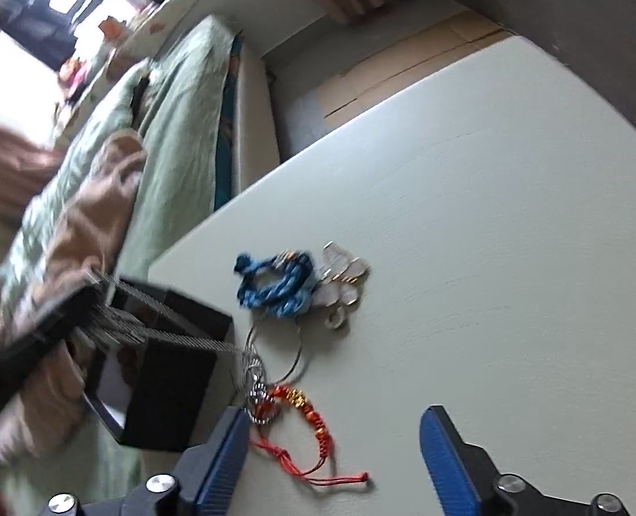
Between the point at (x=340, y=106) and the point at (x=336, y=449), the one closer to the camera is the point at (x=336, y=449).
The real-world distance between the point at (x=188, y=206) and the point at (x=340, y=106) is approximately 78.1 cm.
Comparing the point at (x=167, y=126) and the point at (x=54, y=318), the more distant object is the point at (x=167, y=126).
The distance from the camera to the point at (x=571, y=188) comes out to 15.1 cm.
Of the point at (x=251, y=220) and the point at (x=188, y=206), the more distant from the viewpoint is the point at (x=188, y=206).
